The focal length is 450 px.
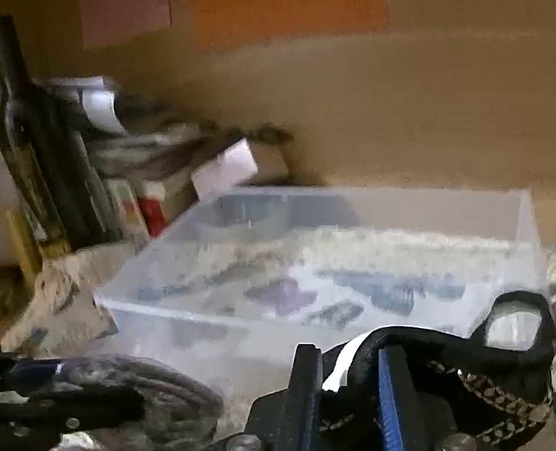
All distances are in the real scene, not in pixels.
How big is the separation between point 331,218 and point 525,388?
0.279 m

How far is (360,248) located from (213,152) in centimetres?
16.4

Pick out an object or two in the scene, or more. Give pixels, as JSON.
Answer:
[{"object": "clear bin", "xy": [328, 280]}]

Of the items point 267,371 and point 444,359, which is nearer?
point 444,359

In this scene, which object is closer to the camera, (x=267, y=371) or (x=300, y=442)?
(x=300, y=442)

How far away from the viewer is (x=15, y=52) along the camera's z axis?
13.74 inches

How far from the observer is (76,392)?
0.170m

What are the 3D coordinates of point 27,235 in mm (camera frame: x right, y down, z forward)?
(-285, 7, 450)

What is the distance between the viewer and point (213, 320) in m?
0.228

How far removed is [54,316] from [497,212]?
39.0 cm

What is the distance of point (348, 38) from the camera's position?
0.392m

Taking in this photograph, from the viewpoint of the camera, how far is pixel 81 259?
0.361 meters

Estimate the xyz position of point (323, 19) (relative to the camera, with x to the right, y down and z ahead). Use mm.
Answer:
(37, -197, 394)

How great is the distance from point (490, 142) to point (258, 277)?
24.6 centimetres

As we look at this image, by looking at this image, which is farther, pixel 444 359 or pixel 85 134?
pixel 85 134

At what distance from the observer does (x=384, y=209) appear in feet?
1.116

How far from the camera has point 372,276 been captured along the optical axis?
0.355m

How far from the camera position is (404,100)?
397 mm
